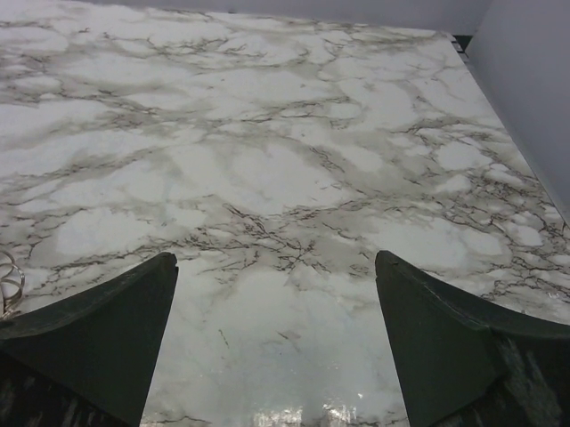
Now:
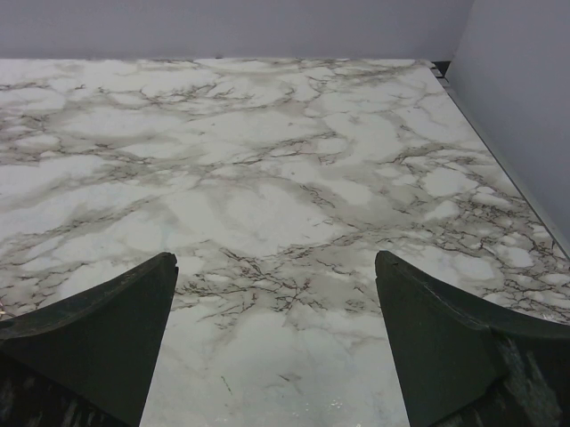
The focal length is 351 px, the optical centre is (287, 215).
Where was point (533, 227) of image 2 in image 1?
[545, 207]
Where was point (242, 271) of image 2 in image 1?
[246, 228]
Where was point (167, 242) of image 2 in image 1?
[170, 194]
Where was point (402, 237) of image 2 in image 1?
[411, 206]
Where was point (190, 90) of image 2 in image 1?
[200, 43]
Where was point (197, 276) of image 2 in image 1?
[198, 229]
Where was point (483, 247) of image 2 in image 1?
[492, 223]
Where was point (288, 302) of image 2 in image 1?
[291, 261]
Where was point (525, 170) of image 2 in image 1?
[541, 152]
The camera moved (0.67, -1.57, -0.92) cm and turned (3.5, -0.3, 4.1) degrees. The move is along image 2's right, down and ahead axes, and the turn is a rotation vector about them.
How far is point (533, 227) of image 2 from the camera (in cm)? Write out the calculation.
In image 1: (545, 207)
Lens distortion: small
Without the rotation = (545, 207) rotated by (-3.5, 0.3, -4.1) degrees = (547, 210)
Shift in y = 210 - 227 = -17 px
Pixels from centre = 210 - 215 = -5 px
Depth = (focal length * move down - pixels from centre * move ahead) / shift = (351 * (-1.57) - (-5) * (-0.92)) / (-17) = (-551.07 - 4.6) / (-17) = -555.67 / (-17) = 32.7 cm
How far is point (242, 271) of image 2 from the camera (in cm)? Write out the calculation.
In image 1: (246, 228)
Lens distortion: small
Without the rotation = (246, 228) rotated by (-3.5, 0.3, -4.1) degrees = (249, 252)
Shift in y = 252 - 271 = -19 px
Pixels from centre = 252 - 215 = 37 px
Depth = (focal length * move down - pixels from centre * move ahead) / shift = (351 * (-1.57) - 37 * (-0.92)) / (-19) = (-551.07 - (-34.04)) / (-19) = -517.03 / (-19) = 27.2 cm
